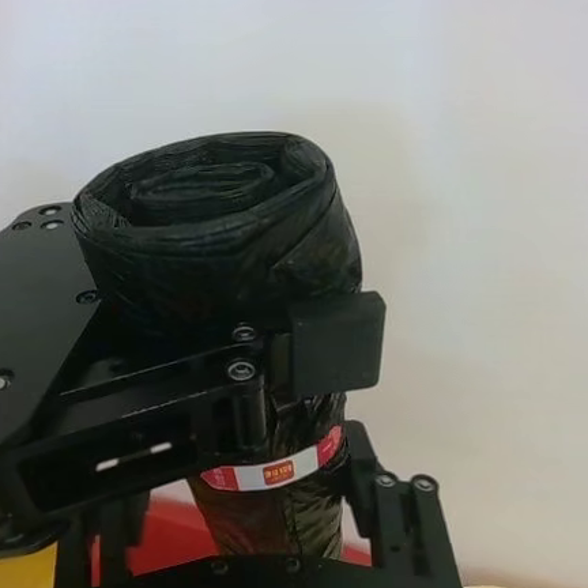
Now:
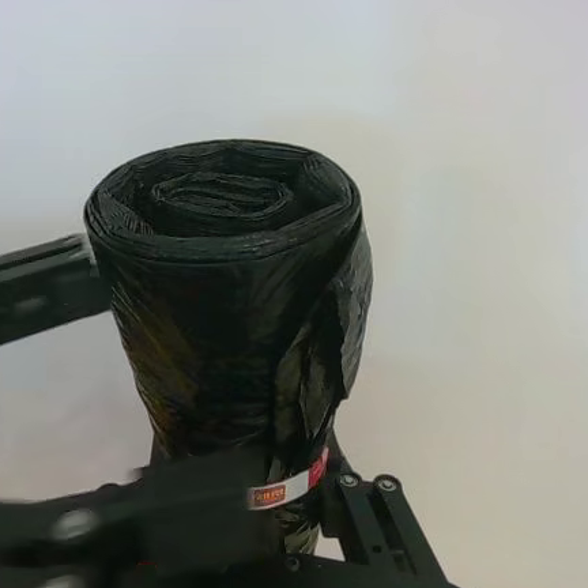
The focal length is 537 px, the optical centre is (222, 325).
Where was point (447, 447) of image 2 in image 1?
[556, 419]
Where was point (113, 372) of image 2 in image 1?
hidden
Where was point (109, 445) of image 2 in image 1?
hidden
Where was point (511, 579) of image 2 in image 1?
out of view
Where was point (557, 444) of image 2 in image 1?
out of view
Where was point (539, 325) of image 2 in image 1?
out of view
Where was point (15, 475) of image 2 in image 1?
hidden
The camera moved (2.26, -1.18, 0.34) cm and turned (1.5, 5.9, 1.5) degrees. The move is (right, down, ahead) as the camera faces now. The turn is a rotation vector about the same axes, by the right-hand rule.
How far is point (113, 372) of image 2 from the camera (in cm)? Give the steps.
Same point in image 1: hidden, so can't triangulate
Estimated depth ≈ 28.9 cm
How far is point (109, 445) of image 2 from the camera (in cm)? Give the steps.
Same point in image 1: hidden, so can't triangulate
Estimated depth ≈ 31.4 cm
